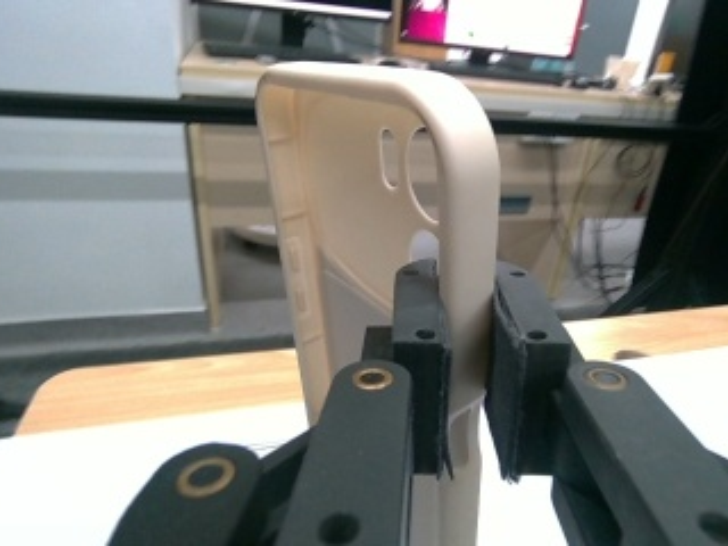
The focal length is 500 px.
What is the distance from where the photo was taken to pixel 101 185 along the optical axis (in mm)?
1282

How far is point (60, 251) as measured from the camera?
4.392 ft

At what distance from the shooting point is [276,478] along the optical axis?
0.067 metres

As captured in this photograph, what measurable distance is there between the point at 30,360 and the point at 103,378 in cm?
116.9

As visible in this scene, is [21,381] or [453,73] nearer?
[21,381]

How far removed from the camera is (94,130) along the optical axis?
1.224 meters

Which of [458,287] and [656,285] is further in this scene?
[656,285]

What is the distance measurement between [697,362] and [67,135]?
134.0 cm

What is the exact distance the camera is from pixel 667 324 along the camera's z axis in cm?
55.8

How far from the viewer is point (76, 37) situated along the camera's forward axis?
44.20 inches

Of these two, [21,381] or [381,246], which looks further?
[21,381]

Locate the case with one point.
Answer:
[383,171]

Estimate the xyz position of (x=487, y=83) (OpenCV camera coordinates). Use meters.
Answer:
(0.367, -0.561, 1.422)

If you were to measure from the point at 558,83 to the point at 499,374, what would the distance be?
169.6 centimetres

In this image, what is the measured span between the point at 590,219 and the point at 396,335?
1.817 metres

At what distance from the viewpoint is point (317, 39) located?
184.0cm

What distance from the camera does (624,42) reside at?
13.029 ft

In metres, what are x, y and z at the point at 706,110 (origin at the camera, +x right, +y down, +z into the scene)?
(0.915, -0.436, 1.228)
